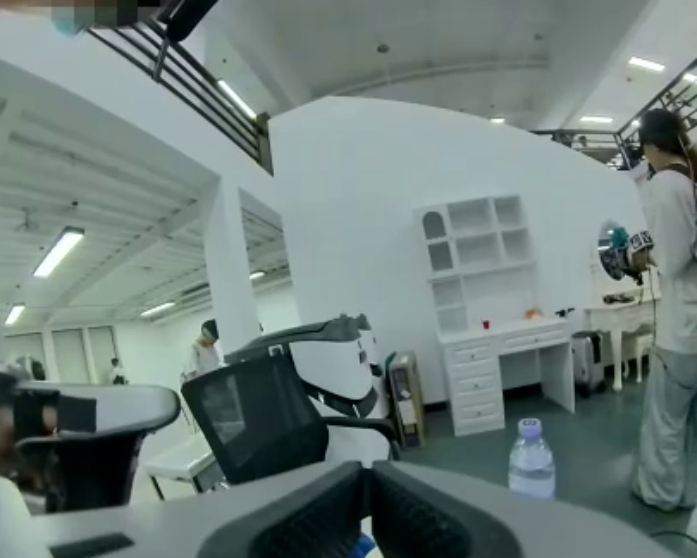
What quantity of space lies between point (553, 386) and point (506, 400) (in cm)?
44.9

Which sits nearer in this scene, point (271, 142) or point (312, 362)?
point (312, 362)

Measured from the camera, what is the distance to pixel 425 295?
2267 mm

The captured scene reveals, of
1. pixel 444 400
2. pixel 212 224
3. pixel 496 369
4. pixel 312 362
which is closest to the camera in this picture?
pixel 312 362

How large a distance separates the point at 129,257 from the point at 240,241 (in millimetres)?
1990

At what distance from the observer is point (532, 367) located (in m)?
1.98

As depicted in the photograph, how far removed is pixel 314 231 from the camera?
2618 millimetres

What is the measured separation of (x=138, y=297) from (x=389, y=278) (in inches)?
196.16

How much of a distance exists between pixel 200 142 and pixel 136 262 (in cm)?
246.2

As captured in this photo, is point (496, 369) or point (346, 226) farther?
point (346, 226)

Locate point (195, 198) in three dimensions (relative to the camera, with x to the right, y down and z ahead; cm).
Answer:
(-152.7, -84.5, 244.2)

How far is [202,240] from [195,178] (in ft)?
5.03

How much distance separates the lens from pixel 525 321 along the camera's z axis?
6.123 ft

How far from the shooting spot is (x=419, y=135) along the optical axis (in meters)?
2.45

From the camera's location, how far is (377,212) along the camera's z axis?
246.2 cm

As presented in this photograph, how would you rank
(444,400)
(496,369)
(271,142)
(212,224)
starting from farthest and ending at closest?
(271,142)
(444,400)
(212,224)
(496,369)

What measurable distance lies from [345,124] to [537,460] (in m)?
3.10

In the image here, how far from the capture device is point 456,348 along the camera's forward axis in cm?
166.3

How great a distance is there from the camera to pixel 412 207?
2.38 metres

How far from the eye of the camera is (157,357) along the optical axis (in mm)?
4929

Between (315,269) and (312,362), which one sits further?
(315,269)

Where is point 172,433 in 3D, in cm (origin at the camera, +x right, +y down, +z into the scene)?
(-255.7, 205.0, 287.5)

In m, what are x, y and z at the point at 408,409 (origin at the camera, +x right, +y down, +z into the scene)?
(0.417, 0.893, 1.605)
